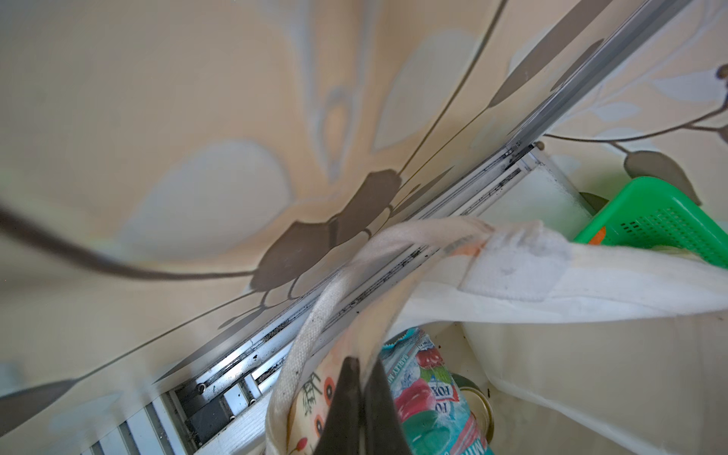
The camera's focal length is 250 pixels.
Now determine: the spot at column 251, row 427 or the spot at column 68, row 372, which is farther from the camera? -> My answer is the spot at column 251, row 427.
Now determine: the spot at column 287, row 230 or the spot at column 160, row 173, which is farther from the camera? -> My answer is the spot at column 287, row 230.
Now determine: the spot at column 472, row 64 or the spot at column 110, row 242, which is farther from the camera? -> My answer is the spot at column 472, row 64.
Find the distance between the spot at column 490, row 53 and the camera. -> 13.3 cm.
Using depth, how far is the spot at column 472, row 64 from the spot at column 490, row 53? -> That's roughly 1.4 cm.
